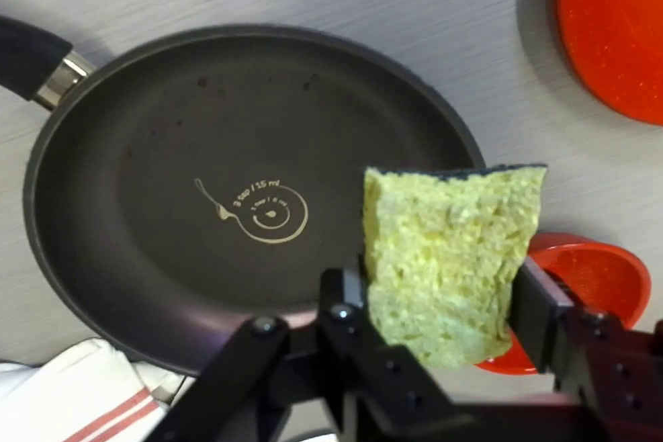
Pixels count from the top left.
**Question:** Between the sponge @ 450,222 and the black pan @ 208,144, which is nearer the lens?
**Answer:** The sponge, I think.

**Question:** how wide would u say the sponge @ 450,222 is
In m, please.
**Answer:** Roughly 0.049m.

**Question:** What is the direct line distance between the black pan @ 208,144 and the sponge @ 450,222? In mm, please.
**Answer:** ~249mm

